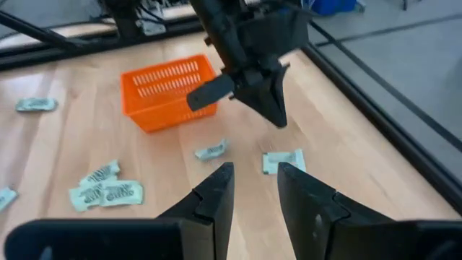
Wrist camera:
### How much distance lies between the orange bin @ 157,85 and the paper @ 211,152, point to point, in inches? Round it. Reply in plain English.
Between the orange bin @ 157,85 and the paper @ 211,152, the distance is 7 in.

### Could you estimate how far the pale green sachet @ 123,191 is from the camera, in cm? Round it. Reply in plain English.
Looking through the camera, the pale green sachet @ 123,191 is about 31 cm away.

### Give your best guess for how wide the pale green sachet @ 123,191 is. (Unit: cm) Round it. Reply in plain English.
Side to side, the width of the pale green sachet @ 123,191 is about 3 cm.

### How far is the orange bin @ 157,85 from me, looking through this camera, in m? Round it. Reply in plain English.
The distance from the camera to the orange bin @ 157,85 is 0.43 m.

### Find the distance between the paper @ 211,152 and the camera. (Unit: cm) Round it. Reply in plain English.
From the lens, the paper @ 211,152 is about 35 cm away.

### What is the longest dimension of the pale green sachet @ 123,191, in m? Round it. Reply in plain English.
Tip to tip, the pale green sachet @ 123,191 measures about 0.05 m.

